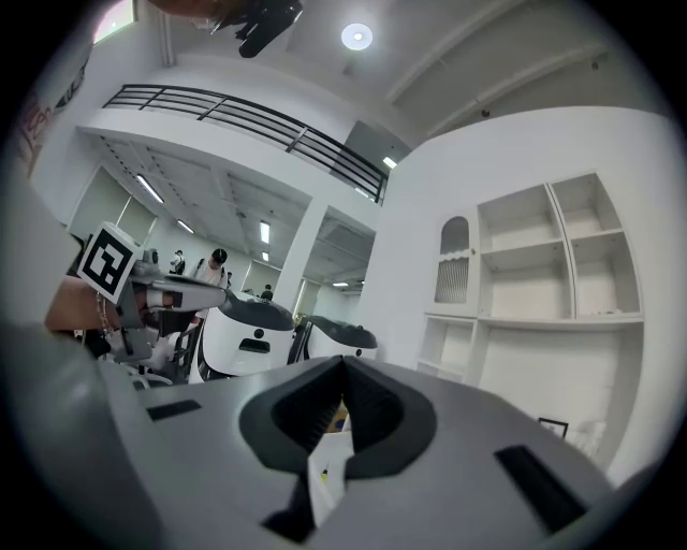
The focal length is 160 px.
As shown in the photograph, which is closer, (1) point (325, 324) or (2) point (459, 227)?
(2) point (459, 227)

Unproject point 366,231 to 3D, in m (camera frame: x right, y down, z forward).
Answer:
(0.295, -0.646, 2.288)

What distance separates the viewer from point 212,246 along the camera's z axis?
5.001 meters

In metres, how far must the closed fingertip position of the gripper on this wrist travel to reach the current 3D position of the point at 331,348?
0.990

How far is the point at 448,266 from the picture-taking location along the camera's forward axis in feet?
2.633

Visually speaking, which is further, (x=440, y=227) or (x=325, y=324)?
(x=325, y=324)

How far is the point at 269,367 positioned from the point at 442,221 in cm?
138.1

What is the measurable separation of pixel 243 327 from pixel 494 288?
138.3cm

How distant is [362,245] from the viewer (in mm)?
3311

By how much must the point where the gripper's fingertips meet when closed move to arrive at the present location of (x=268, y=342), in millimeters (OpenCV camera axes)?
(-420, 312, 702)

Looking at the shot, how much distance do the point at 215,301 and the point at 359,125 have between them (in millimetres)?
4333

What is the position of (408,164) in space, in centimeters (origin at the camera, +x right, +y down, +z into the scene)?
(94.2, -168.4, 208.2)

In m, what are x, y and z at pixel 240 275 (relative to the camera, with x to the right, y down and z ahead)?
(-4.133, -0.018, 5.707)

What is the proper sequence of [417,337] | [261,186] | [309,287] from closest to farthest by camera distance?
[417,337] < [261,186] < [309,287]

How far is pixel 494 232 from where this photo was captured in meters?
0.798

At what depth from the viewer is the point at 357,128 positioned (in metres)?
2.901

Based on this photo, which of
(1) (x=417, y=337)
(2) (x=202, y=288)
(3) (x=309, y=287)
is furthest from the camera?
(3) (x=309, y=287)

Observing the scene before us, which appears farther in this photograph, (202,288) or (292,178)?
(292,178)

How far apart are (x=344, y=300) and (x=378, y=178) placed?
5.012 metres

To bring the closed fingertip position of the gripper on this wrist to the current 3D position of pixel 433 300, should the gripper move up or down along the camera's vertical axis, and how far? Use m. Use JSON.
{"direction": "down", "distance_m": 0.079}

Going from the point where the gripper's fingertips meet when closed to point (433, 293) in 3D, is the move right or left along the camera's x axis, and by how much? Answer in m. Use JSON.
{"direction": "right", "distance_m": 0.489}

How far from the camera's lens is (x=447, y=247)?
0.847 m

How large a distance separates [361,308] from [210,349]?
1517mm

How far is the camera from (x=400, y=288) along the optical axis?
1432 millimetres

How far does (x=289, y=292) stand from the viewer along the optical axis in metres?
1.611

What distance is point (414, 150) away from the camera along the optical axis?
6.717ft

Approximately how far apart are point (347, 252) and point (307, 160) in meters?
2.229
